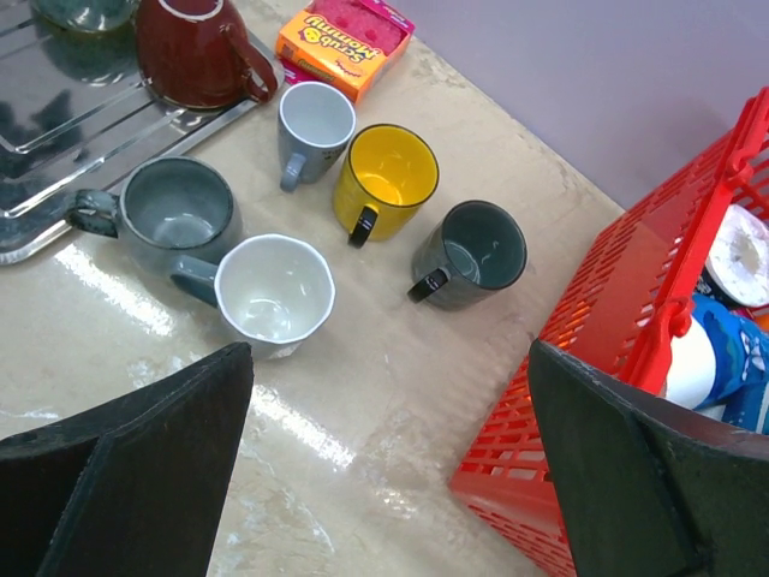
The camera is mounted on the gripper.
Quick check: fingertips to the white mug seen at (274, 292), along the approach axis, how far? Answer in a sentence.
Moving straight along its axis, the tool tip reaches the level of the white mug seen at (274, 292) after 17.9cm.
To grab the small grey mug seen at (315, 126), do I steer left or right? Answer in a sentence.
The side of the gripper that the small grey mug seen at (315, 126) is on is the left.
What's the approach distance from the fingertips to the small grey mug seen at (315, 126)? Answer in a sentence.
Only counting the approach direction, the small grey mug seen at (315, 126) is forward of the fingertip plane by 32.2cm.
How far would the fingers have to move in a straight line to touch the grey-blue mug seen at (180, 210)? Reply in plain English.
Distance from the fingertips to the grey-blue mug seen at (180, 210): 35.1cm.
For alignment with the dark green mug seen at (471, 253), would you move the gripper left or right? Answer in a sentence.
To grasp the dark green mug seen at (471, 253), the jaws have to slide right.
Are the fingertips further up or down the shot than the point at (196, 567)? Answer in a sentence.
In the shot, the fingertips appear further up.
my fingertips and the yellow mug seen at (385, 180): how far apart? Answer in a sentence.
The gap from the gripper tips to the yellow mug seen at (385, 180) is around 37.1cm.
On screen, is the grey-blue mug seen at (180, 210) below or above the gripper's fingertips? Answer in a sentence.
In the image, the grey-blue mug seen at (180, 210) is above the gripper's fingertips.
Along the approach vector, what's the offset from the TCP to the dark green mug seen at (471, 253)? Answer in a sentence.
Ignoring sideways offset, the dark green mug seen at (471, 253) is ahead of the fingertips along the approach axis by 28.2cm.
